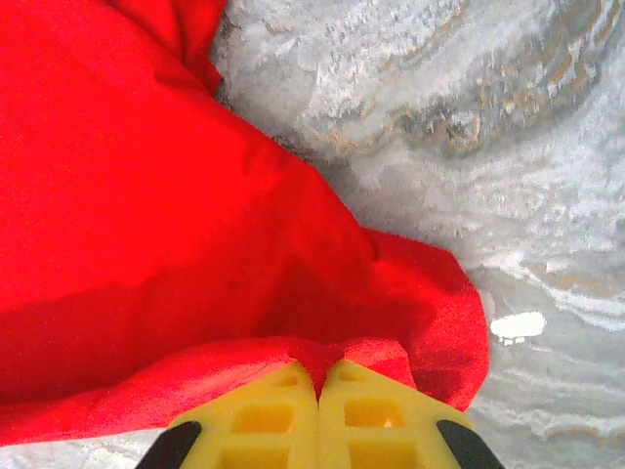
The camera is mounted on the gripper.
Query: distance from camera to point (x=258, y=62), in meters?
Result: 0.222 meters.
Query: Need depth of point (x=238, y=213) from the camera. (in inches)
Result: 9.1 inches.
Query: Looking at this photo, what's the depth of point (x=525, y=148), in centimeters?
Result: 19.6 centimeters.
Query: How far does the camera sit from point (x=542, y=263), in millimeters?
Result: 208 millimeters.
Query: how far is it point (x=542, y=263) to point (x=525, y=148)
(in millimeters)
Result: 64 millimeters.
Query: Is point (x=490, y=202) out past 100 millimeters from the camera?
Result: Yes.
